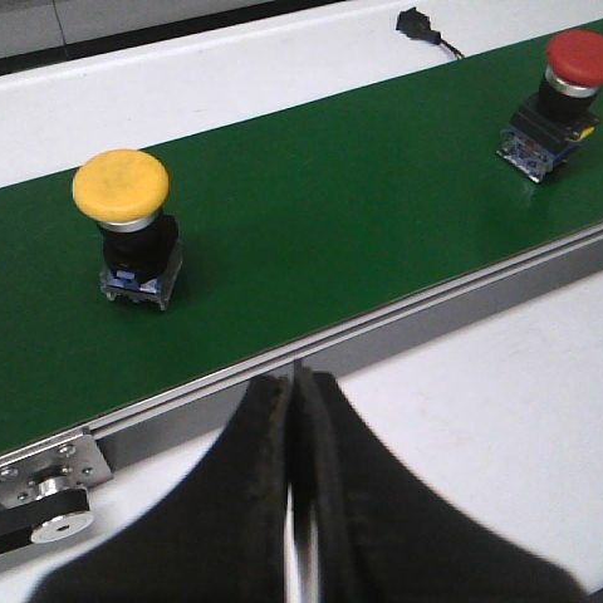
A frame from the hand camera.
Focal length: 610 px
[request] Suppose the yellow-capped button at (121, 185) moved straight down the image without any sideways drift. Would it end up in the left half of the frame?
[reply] yes
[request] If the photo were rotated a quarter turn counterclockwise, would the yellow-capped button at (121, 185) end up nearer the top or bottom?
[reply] bottom
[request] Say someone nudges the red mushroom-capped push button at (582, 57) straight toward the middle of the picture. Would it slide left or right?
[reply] left
